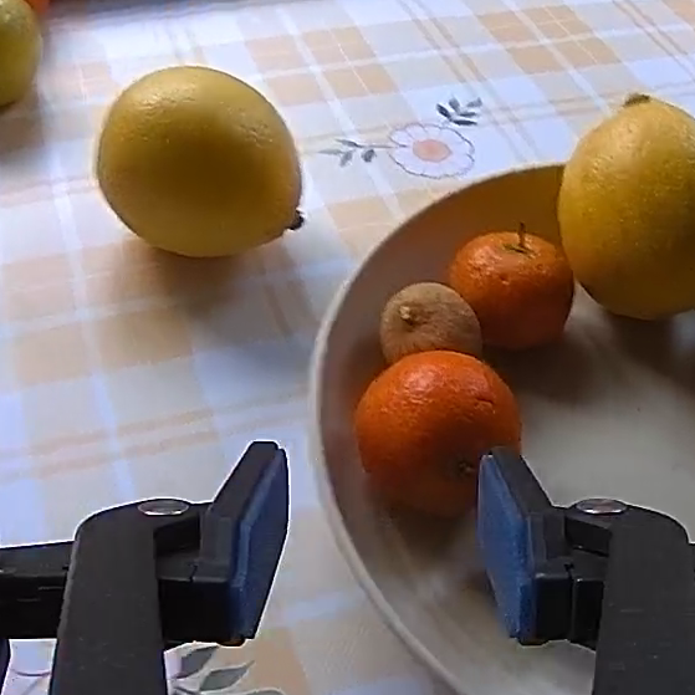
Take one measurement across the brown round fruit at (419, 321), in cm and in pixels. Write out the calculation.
Actual size ≈ 2.5 cm
Endpoints: (379, 325), (476, 316)
Apparent size = √((476 − 379)² + (325 − 316)²) = 97 px
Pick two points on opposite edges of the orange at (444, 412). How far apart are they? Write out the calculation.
Actual size ≈ 3.9 cm
Endpoints: (382, 497), (483, 361)
Apparent size = √((483 − 382)² + (497 − 361)²) = 169 px
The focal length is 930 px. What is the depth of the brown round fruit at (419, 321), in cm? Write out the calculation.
Distance from the camera = focal length × actual size / apparent size = 930 × 2.5 / 97 = 24.0 cm
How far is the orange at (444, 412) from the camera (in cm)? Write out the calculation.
Distance from the camera = focal length × actual size / apparent size = 930 × 3.9 / 169 = 21.5 cm
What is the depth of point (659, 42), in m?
0.410
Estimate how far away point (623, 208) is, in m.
0.249
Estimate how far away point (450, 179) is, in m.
0.324
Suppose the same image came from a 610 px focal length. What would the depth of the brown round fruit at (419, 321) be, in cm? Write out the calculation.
Distance from the camera = focal length × actual size / apparent size = 610 × 2.5 / 97 = 15.7 cm
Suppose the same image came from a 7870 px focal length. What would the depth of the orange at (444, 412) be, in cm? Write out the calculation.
Distance from the camera = focal length × actual size / apparent size = 7870 × 3.9 / 169 = 181.6 cm
